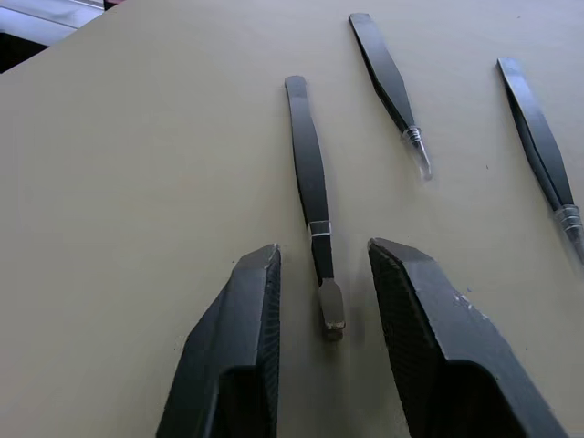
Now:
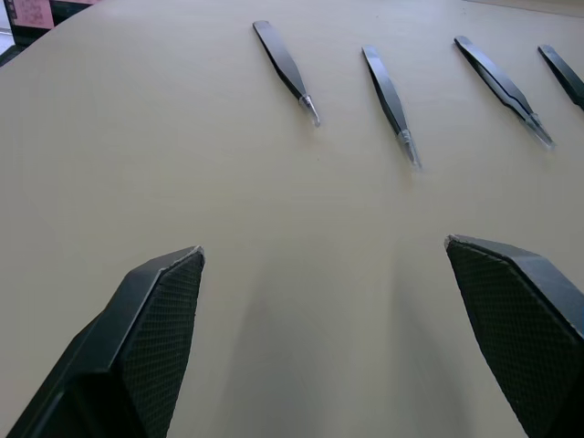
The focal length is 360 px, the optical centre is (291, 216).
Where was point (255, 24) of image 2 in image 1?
[351, 16]
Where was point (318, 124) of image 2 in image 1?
[428, 177]
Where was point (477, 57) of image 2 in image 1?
out of view
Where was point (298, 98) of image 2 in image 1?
[402, 130]
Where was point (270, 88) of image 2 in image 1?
[364, 108]
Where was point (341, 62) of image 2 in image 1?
[466, 79]
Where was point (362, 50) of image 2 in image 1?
[498, 64]
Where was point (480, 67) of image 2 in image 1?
out of view
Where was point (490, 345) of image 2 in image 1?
on the gripper
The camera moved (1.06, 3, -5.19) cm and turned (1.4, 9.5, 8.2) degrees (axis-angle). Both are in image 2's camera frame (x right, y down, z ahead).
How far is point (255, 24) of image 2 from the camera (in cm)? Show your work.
Same point in image 1: (351, 16)
Lens distortion: small
With the camera's turn undone = (351, 16) rotated by (-1.4, -9.5, -8.2) degrees = (263, 27)
Parallax in x = 263 - 255 = 8 px, too small to triangulate
Depth by eye ≈ 24.7 cm
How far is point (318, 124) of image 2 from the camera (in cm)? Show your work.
Same point in image 1: (428, 177)
Lens distortion: small
With the camera's turn undone = (428, 177) rotated by (-1.4, -9.5, -8.2) degrees = (357, 173)
Parallax in y = 173 - 124 = 49 px
Pixels from centre = 173 - 216 = -43 px
Depth = (focal length · move down - pixels from centre · move ahead) / parallax = (360 · 3 - (-43) · (-5.19)) / 49 = (1080 - 223.17) / 49 = 856.83 / 49 = 17.5 cm
